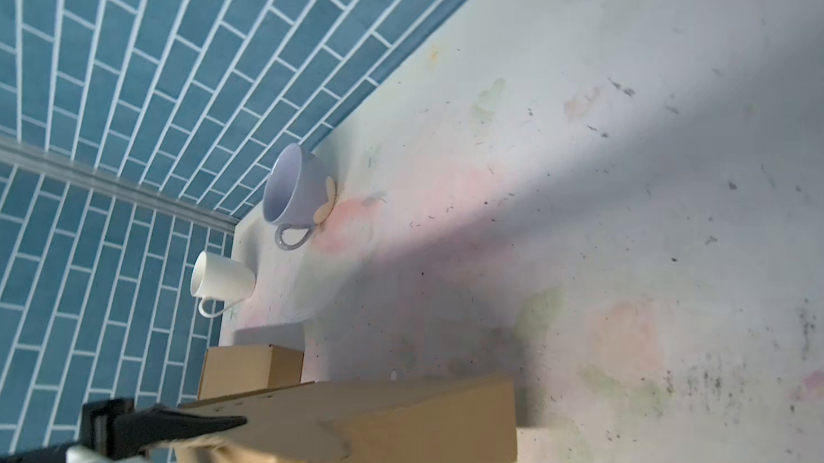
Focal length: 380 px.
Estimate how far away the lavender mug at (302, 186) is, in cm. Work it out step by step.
Actual size ~ 11.0 cm
Edge pixels: (276, 225), (320, 160)
Size in pixels = sqrt((320 - 276)**2 + (225 - 160)**2) = 78 px
Depth = focal length * actual size / size in pixels = 380 * 11.0 / 78 = 53.6 cm
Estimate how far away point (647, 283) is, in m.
0.251
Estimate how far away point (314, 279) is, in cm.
58.9
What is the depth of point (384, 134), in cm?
53.4
